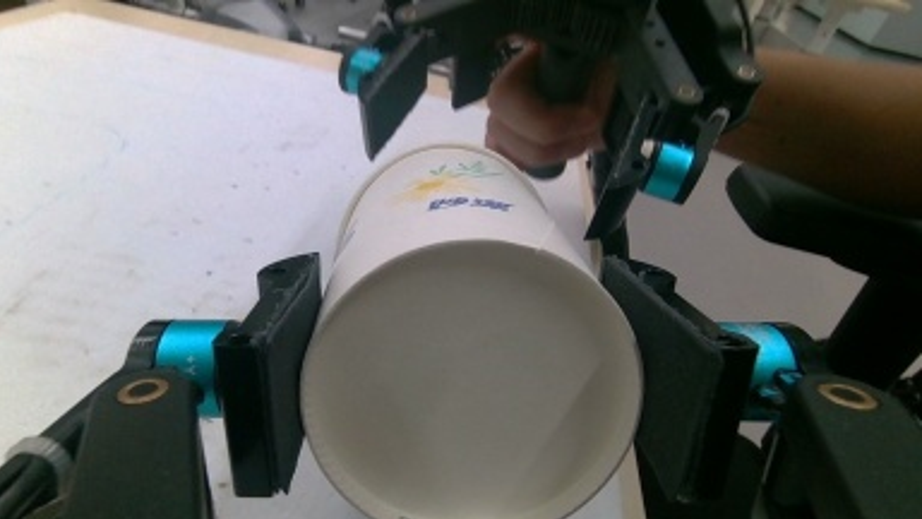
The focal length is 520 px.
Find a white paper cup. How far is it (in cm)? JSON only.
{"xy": [471, 385], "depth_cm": 8.2}
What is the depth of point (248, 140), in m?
0.363
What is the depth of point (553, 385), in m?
0.082
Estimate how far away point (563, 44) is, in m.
0.192
